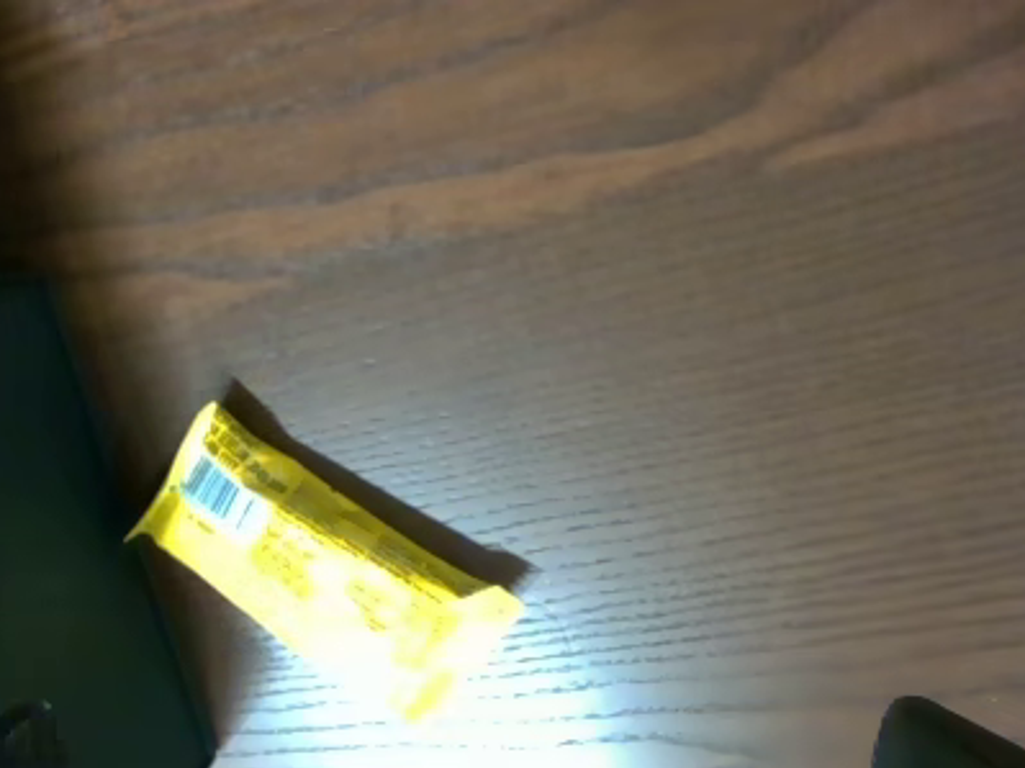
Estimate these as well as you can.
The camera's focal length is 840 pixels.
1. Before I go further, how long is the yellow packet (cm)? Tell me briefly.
Approximately 11.5 cm.
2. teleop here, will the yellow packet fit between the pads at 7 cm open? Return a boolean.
True
